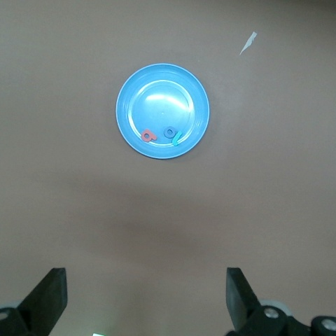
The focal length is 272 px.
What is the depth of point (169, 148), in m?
0.594
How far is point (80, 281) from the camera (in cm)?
65.6
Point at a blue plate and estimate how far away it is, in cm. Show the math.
Location: (162, 84)
Edge pixels: (162, 63), (162, 159)
Apparent size = 159 - 63 = 96 px
True size: about 19.9 cm
Distance = focal length * true size / apparent size = 272 * 19.9 / 96 = 56.4 cm
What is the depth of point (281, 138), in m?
0.594
